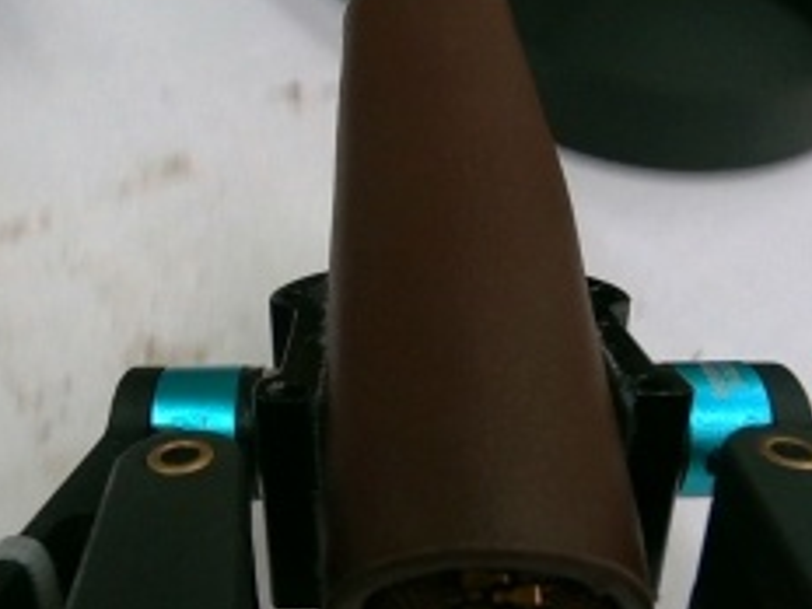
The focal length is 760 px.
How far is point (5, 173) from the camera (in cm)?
23.8
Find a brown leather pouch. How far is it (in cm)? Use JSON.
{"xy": [488, 575], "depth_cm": 6.8}
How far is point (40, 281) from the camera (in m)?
0.21
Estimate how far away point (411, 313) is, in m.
0.08
